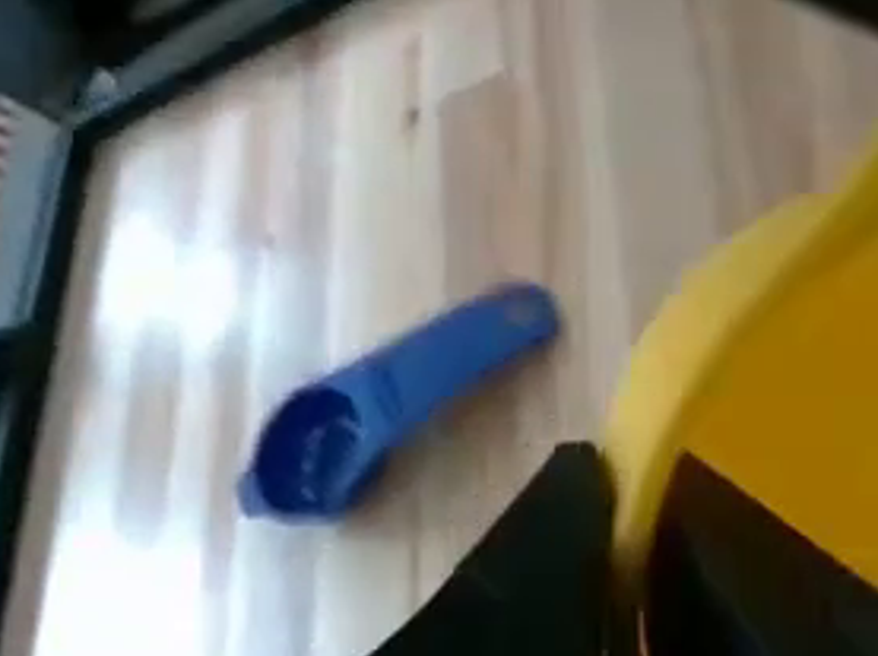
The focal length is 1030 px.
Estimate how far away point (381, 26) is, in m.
0.499
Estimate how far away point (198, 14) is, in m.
0.570
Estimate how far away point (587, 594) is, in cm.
7.2
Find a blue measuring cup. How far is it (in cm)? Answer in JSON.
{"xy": [350, 416], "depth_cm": 38.2}
